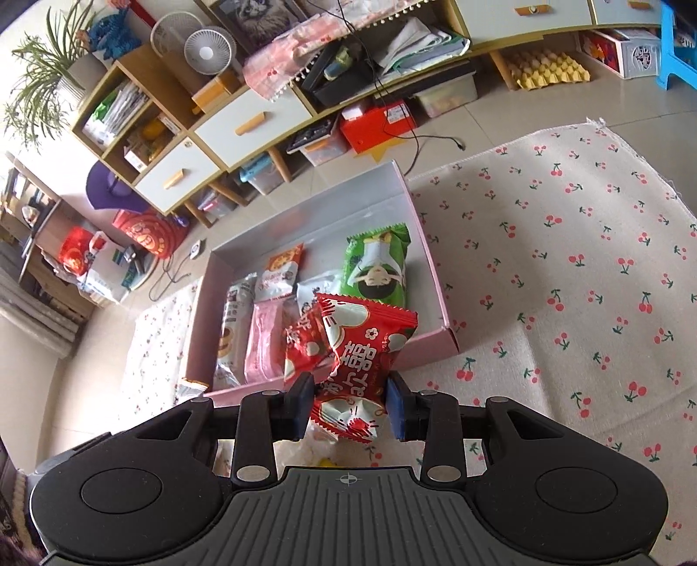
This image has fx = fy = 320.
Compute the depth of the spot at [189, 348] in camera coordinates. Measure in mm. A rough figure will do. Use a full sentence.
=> The spot at [189, 348] sits 304 mm from the camera.
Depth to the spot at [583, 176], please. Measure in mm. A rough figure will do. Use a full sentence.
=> Seen from the camera, the spot at [583, 176] lies at a depth of 231 mm.
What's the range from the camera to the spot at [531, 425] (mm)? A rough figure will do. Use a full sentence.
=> From where the picture was taken, the spot at [531, 425] is about 72 mm away.
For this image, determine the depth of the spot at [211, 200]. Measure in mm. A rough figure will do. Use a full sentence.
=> The picture puts the spot at [211, 200] at a depth of 1198 mm.
